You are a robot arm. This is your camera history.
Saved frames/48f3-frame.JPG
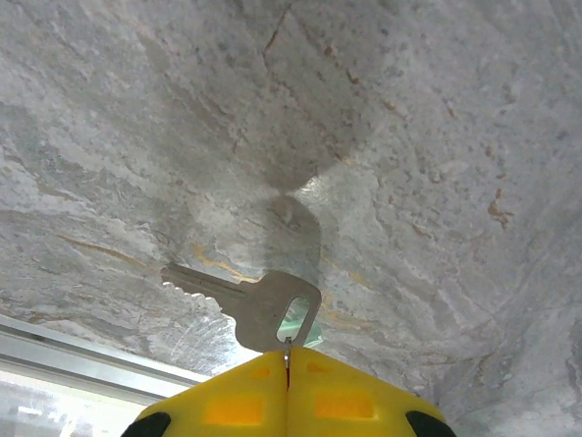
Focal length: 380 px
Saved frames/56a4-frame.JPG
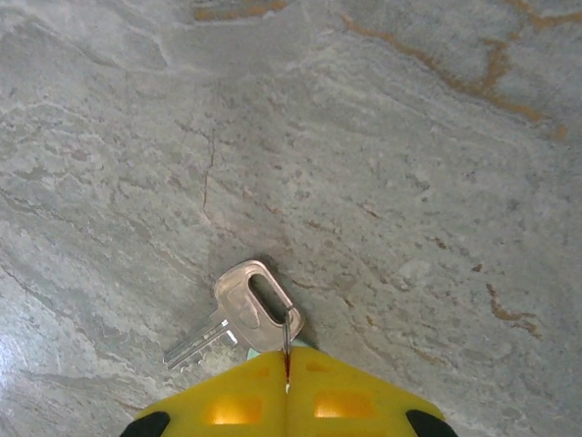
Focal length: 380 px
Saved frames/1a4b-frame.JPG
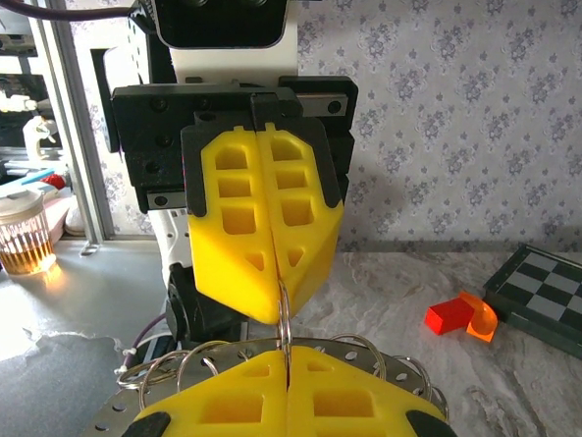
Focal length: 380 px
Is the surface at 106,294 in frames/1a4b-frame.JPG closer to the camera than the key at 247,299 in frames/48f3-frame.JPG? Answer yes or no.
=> no
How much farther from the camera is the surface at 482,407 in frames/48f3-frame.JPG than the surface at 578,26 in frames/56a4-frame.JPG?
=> 5.5 in
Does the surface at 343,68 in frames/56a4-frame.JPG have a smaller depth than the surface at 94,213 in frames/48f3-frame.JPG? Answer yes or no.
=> yes
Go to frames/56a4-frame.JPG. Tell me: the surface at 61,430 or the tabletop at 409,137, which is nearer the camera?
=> the tabletop at 409,137
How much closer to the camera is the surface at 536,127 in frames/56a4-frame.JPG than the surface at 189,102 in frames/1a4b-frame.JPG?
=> 2.8 in
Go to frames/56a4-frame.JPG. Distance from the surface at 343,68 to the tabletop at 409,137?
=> roughly 0.8 in
